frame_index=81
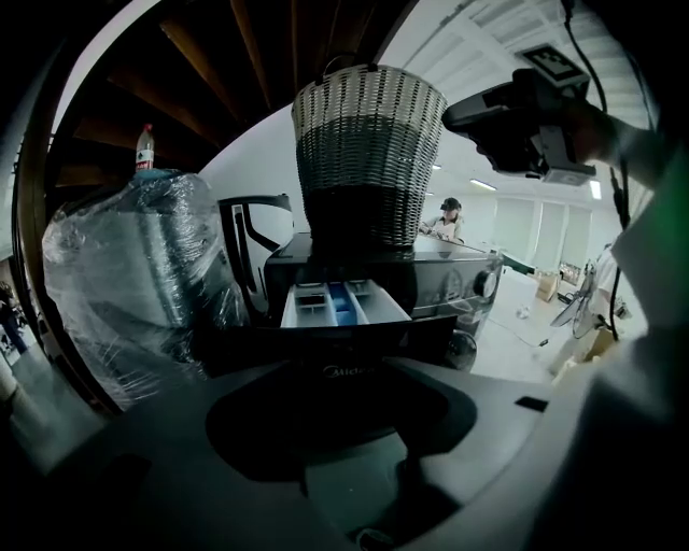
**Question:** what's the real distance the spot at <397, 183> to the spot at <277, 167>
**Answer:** 1.534m.

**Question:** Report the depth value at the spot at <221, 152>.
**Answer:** 1.123m.

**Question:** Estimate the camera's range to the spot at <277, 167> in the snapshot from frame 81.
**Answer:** 1.343m.

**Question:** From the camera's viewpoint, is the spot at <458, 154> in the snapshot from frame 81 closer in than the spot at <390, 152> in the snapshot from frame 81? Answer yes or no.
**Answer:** No.

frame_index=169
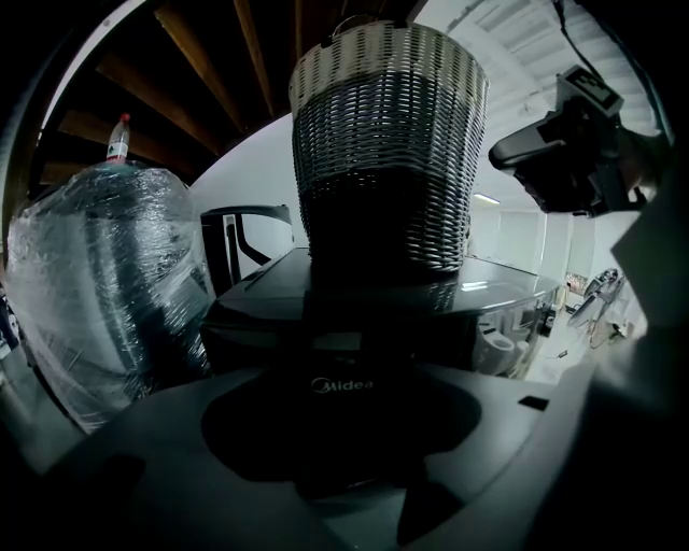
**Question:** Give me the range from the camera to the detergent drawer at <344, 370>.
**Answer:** 0.089m.

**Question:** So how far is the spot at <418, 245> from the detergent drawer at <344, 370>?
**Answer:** 0.182m.

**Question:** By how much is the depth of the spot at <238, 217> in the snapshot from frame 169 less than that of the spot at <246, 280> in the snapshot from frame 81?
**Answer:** 0.266m.

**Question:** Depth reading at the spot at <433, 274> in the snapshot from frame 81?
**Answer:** 0.291m.

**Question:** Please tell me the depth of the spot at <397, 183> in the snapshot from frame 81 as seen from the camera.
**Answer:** 0.328m.

